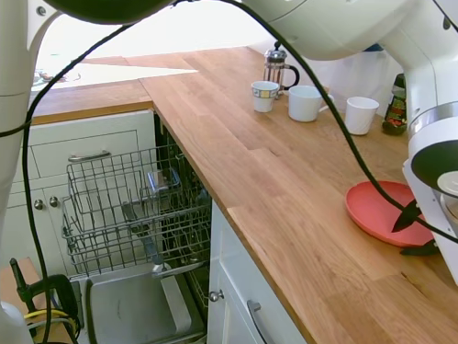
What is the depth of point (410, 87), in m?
0.41
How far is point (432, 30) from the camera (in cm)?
35.8
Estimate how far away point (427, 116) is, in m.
0.37
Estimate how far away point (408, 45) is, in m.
0.38
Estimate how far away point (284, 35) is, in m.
0.27
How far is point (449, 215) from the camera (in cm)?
48.3
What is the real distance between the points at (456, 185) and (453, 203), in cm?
10.0
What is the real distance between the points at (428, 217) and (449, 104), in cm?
22.6
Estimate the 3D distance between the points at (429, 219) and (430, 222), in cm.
0.5
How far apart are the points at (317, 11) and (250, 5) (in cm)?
5.4
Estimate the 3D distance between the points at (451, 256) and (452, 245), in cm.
1.6
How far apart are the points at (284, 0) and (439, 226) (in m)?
0.43
